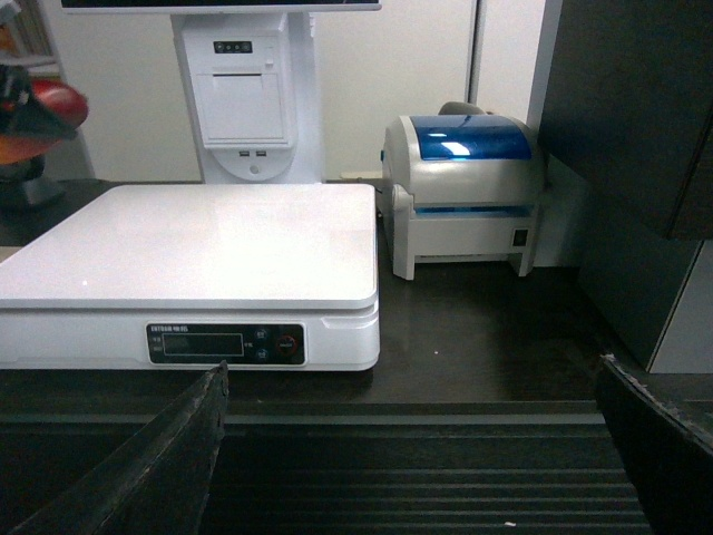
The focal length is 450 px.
Q1. Is it the case that the mango at (69,104) is closer to the camera than the dark wall panel at (624,167)?
A) No B) Yes
A1. A)

Q2. Tell me the distance from the viewpoint to the blue-lidded label printer at (461,188).
A) 17.6 centimetres B) 50.0 centimetres C) 29.6 centimetres
A2. B)

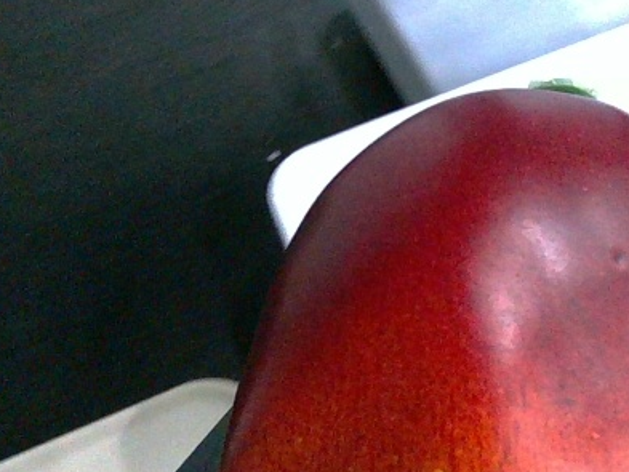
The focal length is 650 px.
Q3. Tell me the distance from the viewpoint to the surface at (348,348).
A) 3.3 centimetres B) 6.6 centimetres C) 13.6 centimetres
A3. B)

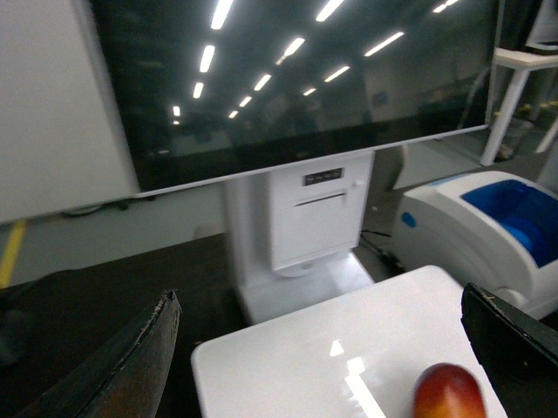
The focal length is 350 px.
Q4. Tell me the distance from the viewpoint to the mango at (448,394).
A) 10.0 centimetres B) 30.3 centimetres C) 17.4 centimetres D) 52.7 centimetres
A4. B)

